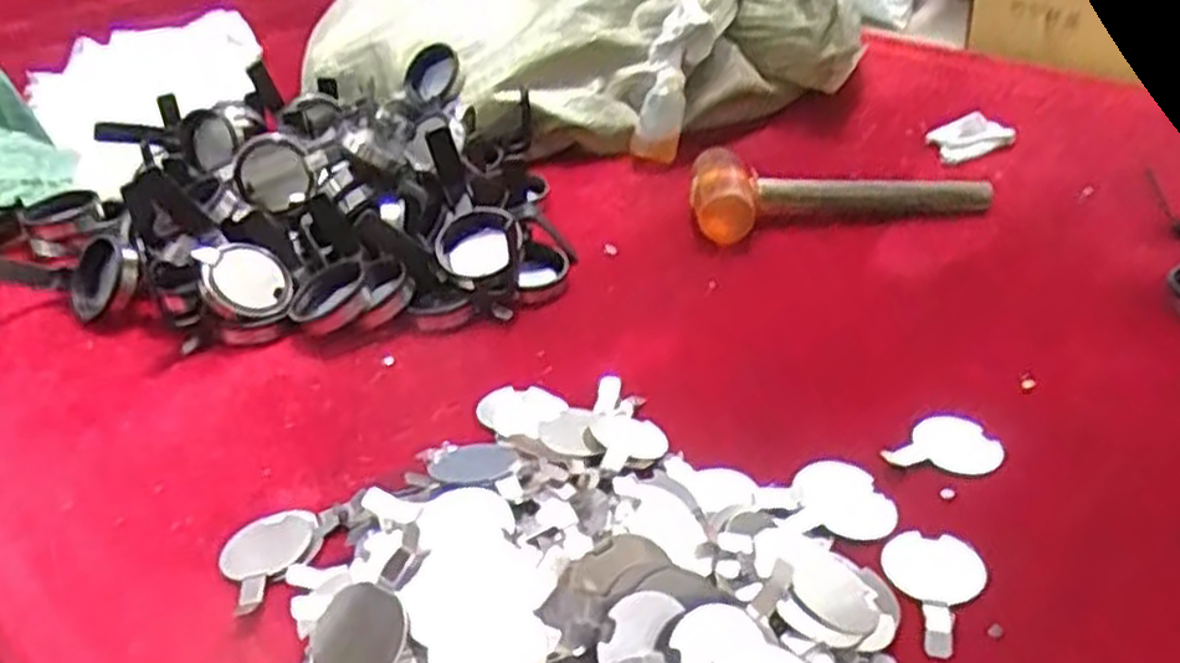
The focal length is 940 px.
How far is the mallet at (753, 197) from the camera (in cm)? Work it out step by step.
Endpoints: (692, 168), (991, 206)
Physical span ≈ 28.2 cm
Span in pixels = √((991 - 692)² + (206 - 168)²) = 301 px
Depth = focal length · physical span / span in pixels = 940 · 28.2 / 301 = 88.1 cm
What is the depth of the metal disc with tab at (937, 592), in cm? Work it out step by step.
Endpoints: (889, 539), (951, 657)
Physical span ≈ 7.4 cm
Span in pixels = √((951 - 889)² + (657 - 539)²) = 133 px
Depth = focal length · physical span / span in pixels = 940 · 7.4 / 133 = 52.3 cm
